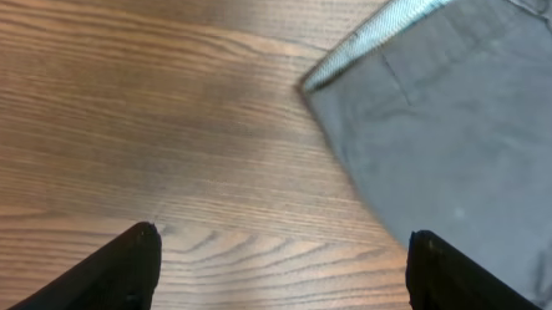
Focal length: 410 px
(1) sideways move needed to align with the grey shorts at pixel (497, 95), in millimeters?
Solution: right: 175mm
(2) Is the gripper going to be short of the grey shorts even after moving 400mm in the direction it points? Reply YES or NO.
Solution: NO
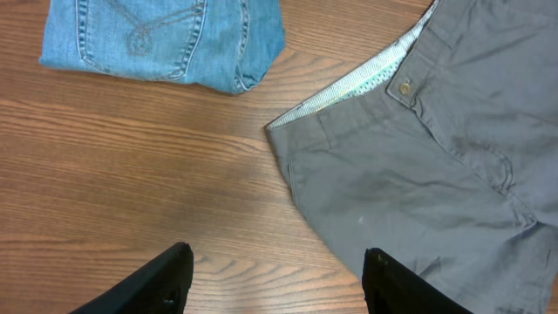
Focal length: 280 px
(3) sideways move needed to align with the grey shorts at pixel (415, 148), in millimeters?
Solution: right: 188mm
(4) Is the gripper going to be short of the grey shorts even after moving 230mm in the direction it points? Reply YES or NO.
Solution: YES
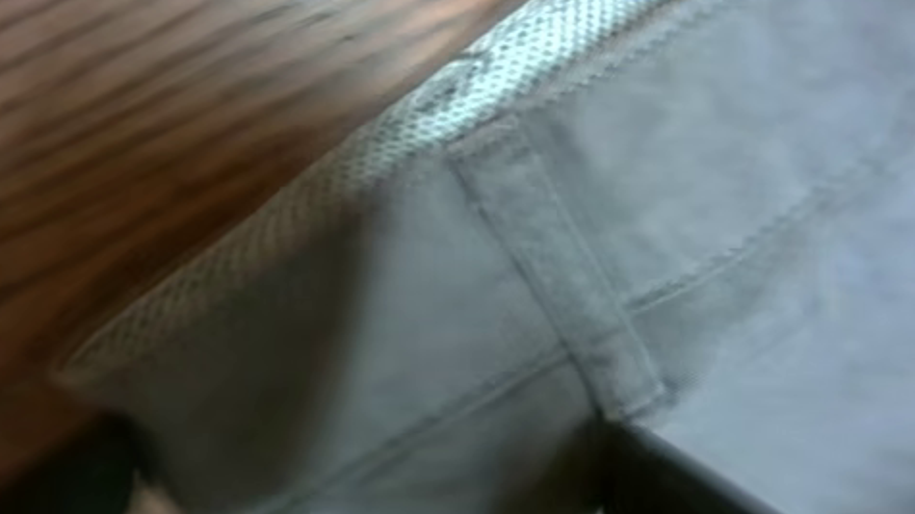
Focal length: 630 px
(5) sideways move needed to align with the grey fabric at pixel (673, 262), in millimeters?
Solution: right: 45mm
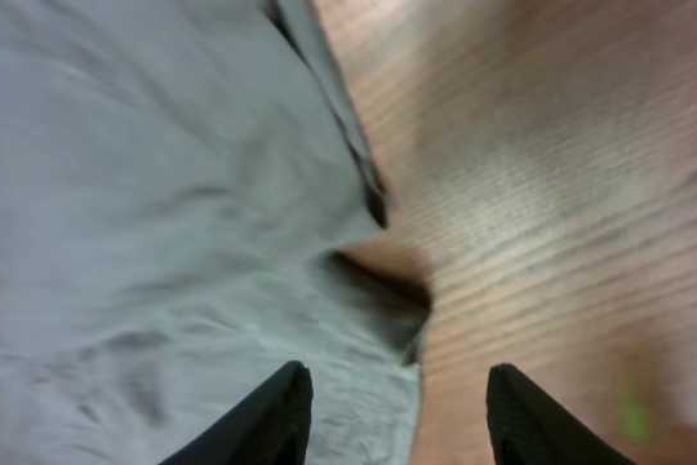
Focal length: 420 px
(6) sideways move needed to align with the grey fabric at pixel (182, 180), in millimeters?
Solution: left: 93mm
